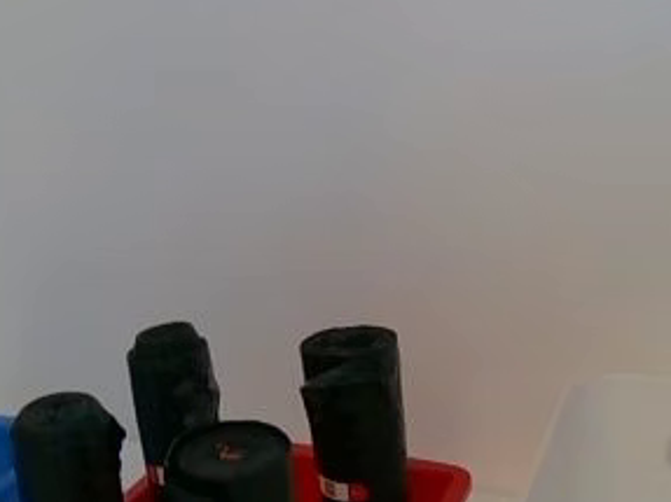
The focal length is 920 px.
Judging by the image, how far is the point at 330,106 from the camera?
579mm

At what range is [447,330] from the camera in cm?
58.9

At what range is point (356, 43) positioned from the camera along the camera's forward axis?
56.2 centimetres

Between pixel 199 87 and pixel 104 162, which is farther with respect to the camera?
pixel 104 162

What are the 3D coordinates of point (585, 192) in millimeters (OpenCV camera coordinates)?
(146, -34, 531)

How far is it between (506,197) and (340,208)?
0.108m

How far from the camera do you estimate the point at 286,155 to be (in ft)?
1.965

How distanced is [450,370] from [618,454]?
130 mm

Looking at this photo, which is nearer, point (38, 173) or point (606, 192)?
point (606, 192)

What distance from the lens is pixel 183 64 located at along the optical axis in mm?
609

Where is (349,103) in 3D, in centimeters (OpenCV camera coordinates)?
(1.0, -8.8, 57.4)

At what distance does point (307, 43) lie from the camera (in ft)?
1.881

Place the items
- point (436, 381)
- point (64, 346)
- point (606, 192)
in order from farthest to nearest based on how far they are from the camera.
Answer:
1. point (64, 346)
2. point (436, 381)
3. point (606, 192)

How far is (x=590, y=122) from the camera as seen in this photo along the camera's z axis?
0.520 metres

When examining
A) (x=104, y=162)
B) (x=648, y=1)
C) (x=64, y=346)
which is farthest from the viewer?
(x=64, y=346)

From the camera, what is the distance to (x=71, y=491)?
1.220ft

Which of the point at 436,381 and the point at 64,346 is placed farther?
the point at 64,346

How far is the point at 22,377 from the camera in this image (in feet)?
2.421

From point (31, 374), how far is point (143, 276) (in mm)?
142

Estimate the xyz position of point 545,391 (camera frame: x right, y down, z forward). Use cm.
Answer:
(13.5, 9.0, 57.4)

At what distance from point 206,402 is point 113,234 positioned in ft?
0.761

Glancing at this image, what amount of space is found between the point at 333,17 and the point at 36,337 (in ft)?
1.115

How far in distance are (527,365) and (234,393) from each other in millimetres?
216
